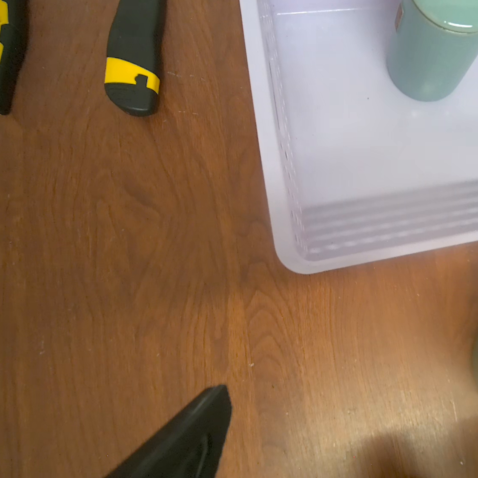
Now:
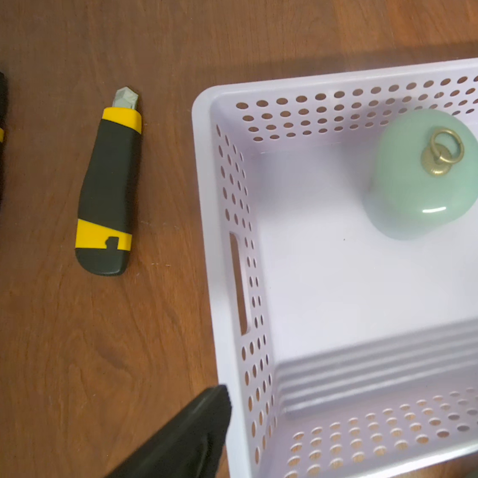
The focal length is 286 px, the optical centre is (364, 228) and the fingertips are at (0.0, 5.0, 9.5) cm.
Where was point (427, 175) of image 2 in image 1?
out of view
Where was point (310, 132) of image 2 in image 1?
out of view
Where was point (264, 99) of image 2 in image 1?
out of view
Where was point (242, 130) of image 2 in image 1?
out of view
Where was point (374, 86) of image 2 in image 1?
out of view
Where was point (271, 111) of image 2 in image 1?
out of view
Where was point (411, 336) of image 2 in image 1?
[434, 190]
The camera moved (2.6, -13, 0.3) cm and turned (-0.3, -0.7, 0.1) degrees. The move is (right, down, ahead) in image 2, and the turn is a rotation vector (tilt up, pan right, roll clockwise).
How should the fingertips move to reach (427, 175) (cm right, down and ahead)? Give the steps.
In image 1: out of view, so can't triangulate
Depth ~ 19.4 cm
Right of the camera ~ 4.2 cm
Down from the camera ~ -3.4 cm
From the fingertips = (right, down, depth) - fingertips = (4.2, -3.4, 19.4) - (0.0, 5.0, 9.5) = (4.2, -8.4, 9.9) cm
Between the fingers? no
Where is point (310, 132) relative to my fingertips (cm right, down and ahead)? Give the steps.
In image 1: out of view, so can't triangulate
Depth ~ 26.6 cm
Right of the camera ~ -5.1 cm
Down from the camera ~ -8.4 cm
From the fingertips = (right, down, depth) - fingertips = (-5.1, -8.4, 26.6) - (0.0, 5.0, 9.5) = (-5.1, -13.4, 17.1) cm
Between the fingers? no
